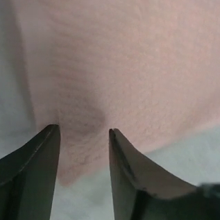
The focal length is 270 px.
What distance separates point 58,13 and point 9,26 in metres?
0.02

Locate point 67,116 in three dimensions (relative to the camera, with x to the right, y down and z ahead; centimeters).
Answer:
(-2.5, 0.4, 15.7)

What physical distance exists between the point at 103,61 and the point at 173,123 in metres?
0.07

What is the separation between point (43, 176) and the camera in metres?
0.11

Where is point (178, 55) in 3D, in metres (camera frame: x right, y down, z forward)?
(0.042, -0.033, 0.169)

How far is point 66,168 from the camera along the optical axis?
17.4cm

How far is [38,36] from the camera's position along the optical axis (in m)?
0.13

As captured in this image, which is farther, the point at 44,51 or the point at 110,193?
the point at 110,193

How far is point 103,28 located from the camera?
141 millimetres

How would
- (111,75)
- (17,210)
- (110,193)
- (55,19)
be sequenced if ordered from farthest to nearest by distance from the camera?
(110,193) → (111,75) → (55,19) → (17,210)

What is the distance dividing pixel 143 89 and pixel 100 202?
0.09 metres

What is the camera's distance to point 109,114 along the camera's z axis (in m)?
0.17

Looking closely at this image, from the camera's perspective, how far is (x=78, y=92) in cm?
15.3

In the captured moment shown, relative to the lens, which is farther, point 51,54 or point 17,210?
point 51,54

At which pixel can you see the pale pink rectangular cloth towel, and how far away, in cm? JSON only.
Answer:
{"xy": [162, 37], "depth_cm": 15.8}

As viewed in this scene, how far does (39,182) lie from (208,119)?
144mm

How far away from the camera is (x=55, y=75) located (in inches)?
5.64

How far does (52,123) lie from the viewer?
0.512 ft
